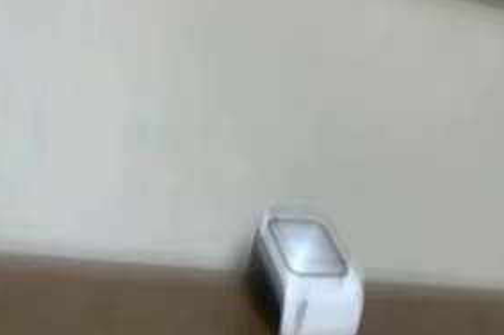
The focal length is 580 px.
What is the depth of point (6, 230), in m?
0.602
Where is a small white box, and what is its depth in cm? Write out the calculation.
Location: (308, 269)
Edge pixels: (264, 277), (362, 277)
Size in the image = 362 − 264 = 98 px
Real size ≈ 9.7 cm
Distance from the camera = focal length × real size / size in the image = 580 × 9.7 / 98 = 57.4 cm
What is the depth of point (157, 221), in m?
0.640
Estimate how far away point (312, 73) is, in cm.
63.5
